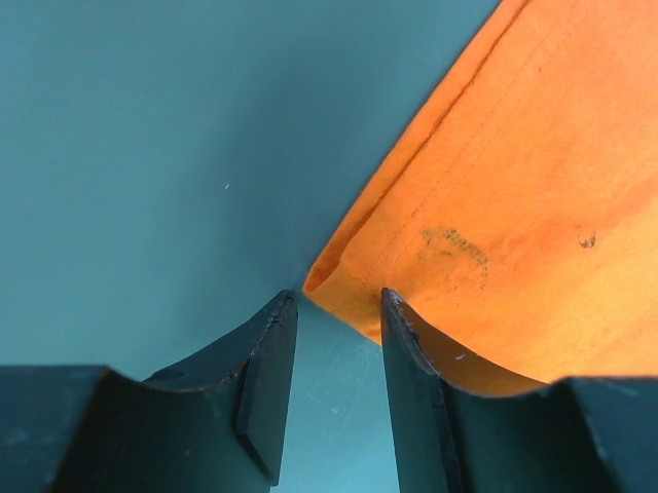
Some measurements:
depth reading for pixel (314,16) (cm) = 13
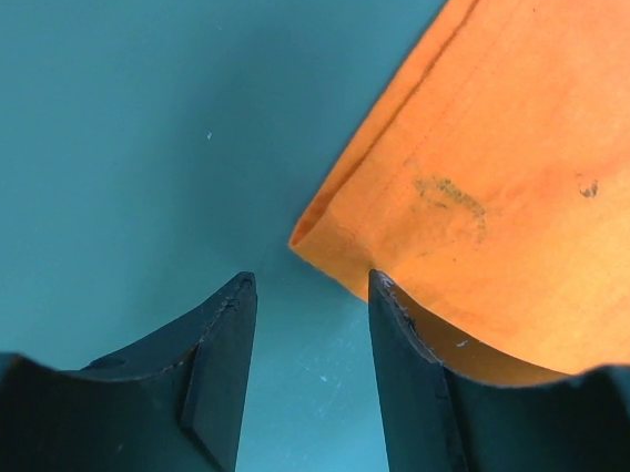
depth reading for pixel (31,458) (cm) = 4
